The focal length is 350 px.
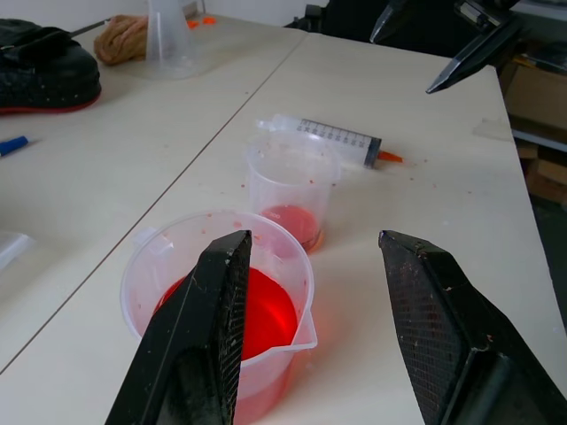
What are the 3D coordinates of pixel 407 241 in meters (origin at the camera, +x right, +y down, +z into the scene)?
(0.030, 0.006, 0.084)

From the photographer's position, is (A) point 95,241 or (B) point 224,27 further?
(B) point 224,27

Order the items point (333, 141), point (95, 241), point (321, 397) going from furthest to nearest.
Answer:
point (333, 141)
point (95, 241)
point (321, 397)

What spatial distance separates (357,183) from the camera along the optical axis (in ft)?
1.29

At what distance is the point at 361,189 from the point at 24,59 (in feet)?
1.36

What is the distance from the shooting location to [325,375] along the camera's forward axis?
24.1 cm

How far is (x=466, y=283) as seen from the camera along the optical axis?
69 mm

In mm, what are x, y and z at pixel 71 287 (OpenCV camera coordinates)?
(-170, 57, 273)

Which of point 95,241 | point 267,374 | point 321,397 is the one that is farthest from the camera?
point 95,241

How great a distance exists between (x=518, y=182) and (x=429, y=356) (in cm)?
44.0

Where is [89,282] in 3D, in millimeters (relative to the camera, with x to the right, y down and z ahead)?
(-158, 54, 278)

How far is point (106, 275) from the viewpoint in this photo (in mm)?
284

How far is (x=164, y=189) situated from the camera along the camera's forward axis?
36.1 cm

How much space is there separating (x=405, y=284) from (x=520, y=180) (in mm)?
436

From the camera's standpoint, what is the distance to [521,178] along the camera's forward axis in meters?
0.43

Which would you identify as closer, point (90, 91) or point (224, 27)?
point (90, 91)

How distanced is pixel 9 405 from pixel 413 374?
0.25 meters

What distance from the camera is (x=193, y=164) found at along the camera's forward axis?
394 mm

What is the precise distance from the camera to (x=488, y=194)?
0.40 meters

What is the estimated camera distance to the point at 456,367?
0.06 m

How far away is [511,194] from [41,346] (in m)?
0.48

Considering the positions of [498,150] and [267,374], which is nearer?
[267,374]

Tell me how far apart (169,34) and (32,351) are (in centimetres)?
46.3
